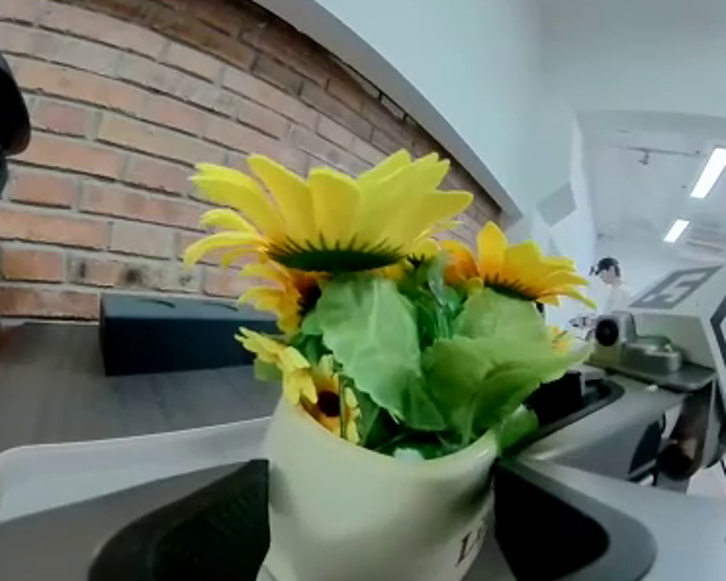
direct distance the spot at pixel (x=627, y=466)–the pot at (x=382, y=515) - 0.10 metres
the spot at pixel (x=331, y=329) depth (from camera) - 0.10 metres
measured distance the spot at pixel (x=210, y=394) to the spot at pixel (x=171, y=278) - 0.31 metres
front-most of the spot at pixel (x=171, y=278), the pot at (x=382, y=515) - The pot at (x=382, y=515)
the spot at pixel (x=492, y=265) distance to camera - 0.12 metres
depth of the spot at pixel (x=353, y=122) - 0.74 metres
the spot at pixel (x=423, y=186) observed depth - 0.10 metres
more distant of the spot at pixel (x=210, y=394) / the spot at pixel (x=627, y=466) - The spot at pixel (x=210, y=394)
